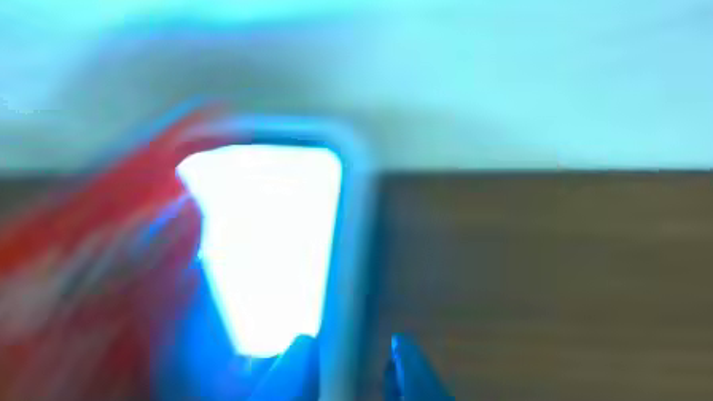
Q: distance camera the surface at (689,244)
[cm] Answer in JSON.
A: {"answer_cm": 23.9}
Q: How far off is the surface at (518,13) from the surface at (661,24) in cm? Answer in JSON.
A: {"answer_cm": 5.2}
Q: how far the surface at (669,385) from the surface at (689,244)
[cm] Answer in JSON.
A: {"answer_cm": 6.6}
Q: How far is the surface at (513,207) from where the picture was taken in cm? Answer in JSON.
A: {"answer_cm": 26.6}
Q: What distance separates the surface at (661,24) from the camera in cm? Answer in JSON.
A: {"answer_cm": 18.7}
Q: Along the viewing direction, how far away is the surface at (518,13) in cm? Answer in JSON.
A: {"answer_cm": 19.4}
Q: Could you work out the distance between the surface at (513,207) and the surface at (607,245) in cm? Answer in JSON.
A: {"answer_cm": 4.7}
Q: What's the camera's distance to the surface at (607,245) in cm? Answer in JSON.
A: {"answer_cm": 24.6}
